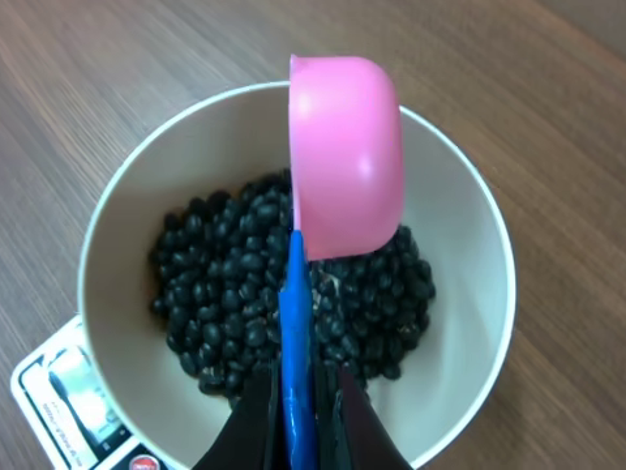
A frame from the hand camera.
**Let me know whether the pink scoop at (344,124) exceeds 5 centimetres in width.
1: No
2: Yes**
1: No

**What does the pink scoop at (344,124) measure lengthwise?
1: 6.6 centimetres
2: 1.4 centimetres
3: 3.1 centimetres**
1: 6.6 centimetres

**Depth of the bowl at (221,144) from the viewer?
1: 34.8 centimetres
2: 20.9 centimetres
3: 12.5 centimetres
4: 58.1 centimetres**
2: 20.9 centimetres

